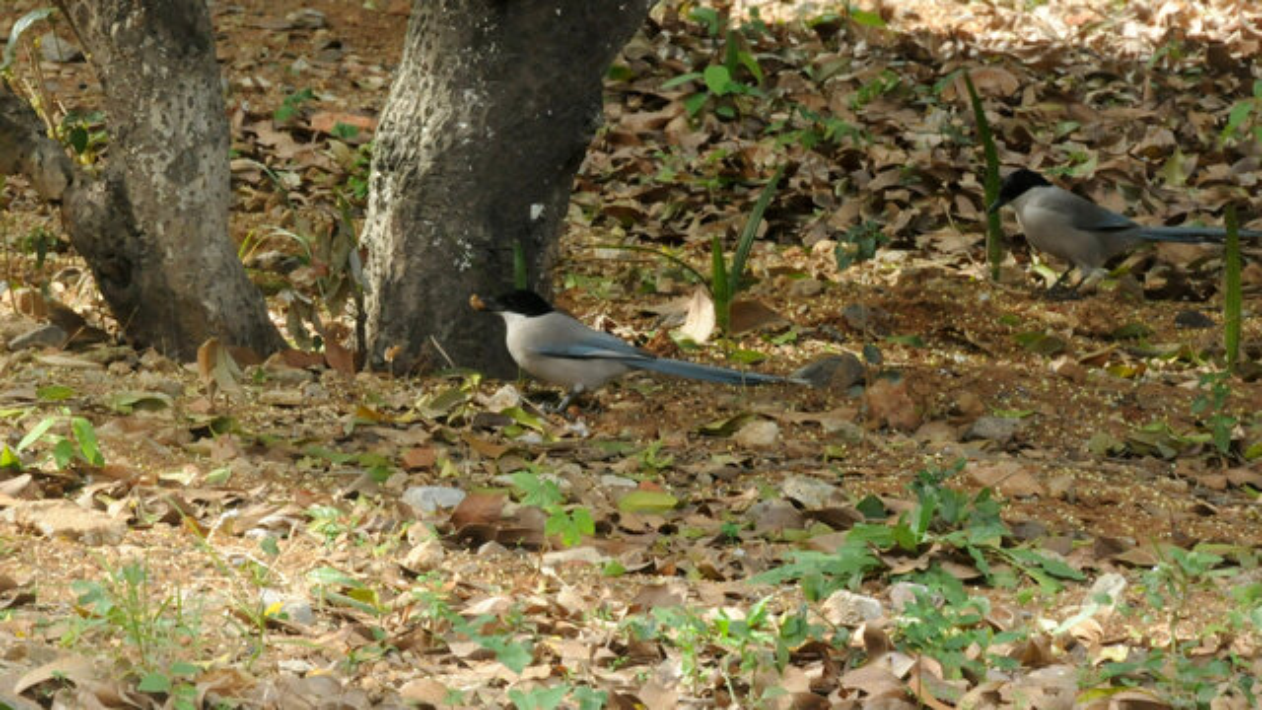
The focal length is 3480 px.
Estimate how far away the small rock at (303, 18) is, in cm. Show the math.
Endpoints: (284, 18), (327, 20)
Physical span ≈ 23.1 cm
Span in pixels = sqrt((327 - 284)^2 + (20 - 18)^2) = 43 px
Distance from the camera = focal length * physical span / span in pixels = 3480 * 23.1 / 43 = 1869.5 cm
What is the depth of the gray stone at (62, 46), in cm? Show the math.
Endpoints: (39, 49), (79, 49)
Physical span ≈ 20.8 cm
Span in pixels = 79 - 39 = 40 px
Distance from the camera = focal length * physical span / span in pixels = 3480 * 20.8 / 40 = 1809.6 cm
